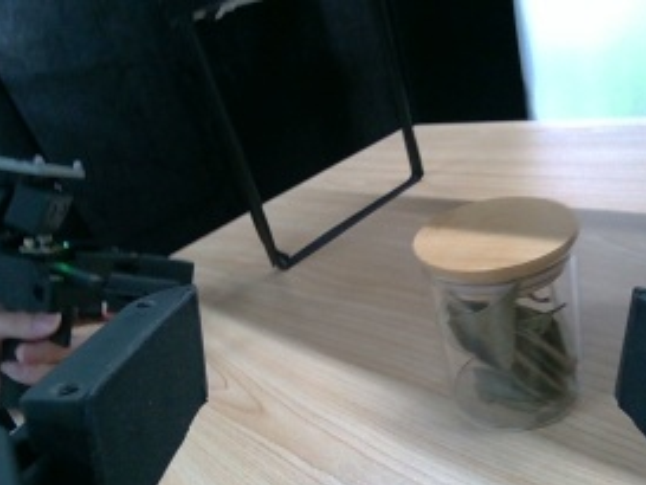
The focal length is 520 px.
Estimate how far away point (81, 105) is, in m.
1.106
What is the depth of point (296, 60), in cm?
145.9
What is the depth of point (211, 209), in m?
1.362
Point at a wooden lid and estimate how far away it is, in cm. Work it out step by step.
Position in the image: (500, 240)
Endpoints: (418, 256), (578, 224)
Span in the image = √((578 − 418)² + (256 − 224)²) = 163 px
True span ≈ 6.3 cm
Depth = focal length × true span / span in the image = 520 × 6.3 / 163 = 20.1 cm
